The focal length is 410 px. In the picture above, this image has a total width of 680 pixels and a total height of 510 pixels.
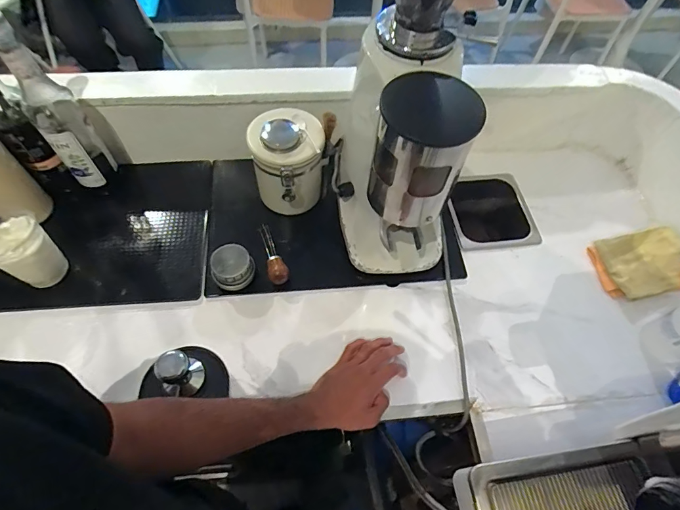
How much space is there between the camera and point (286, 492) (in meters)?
1.145

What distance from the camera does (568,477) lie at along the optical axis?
1.504ft

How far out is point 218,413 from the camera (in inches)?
18.39

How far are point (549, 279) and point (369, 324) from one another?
1.087 ft

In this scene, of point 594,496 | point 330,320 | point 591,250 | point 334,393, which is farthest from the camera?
point 591,250

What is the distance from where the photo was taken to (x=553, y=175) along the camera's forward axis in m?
0.824

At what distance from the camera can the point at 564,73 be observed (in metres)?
0.761

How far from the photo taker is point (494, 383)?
2.016 feet

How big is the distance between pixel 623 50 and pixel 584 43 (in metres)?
0.192

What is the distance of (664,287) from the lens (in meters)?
0.684

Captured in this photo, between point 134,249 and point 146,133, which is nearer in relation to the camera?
point 146,133

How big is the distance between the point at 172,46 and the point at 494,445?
1932 mm

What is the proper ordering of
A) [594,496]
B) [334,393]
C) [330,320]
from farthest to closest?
1. [330,320]
2. [334,393]
3. [594,496]

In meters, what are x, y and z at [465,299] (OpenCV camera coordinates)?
(0.211, 0.074, 0.684)

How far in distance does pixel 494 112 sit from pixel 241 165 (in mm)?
487

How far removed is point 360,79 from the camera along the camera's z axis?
0.628 meters

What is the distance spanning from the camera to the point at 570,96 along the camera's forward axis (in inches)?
30.15

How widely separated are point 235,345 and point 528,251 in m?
0.534

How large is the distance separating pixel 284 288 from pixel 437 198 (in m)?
0.291

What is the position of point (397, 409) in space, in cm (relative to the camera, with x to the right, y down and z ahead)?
(8.4, 22.5, 59.4)

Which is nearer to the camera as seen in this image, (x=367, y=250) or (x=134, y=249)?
(x=367, y=250)

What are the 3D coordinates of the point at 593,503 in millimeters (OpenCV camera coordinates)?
(277, 272, 445)
